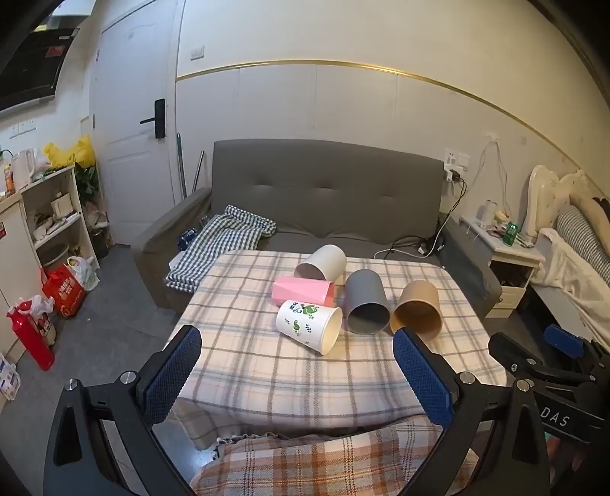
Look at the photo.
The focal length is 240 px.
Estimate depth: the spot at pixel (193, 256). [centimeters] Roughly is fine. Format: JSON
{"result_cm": 85}
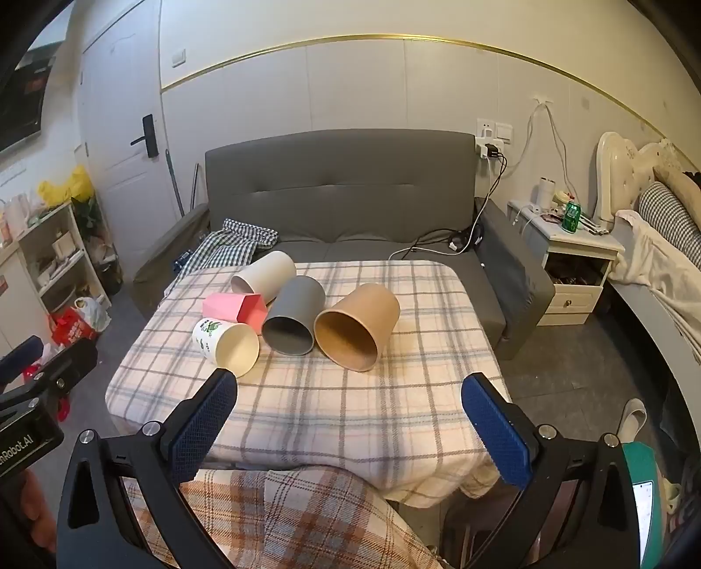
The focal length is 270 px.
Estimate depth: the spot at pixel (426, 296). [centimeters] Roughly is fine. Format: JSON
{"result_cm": 45}
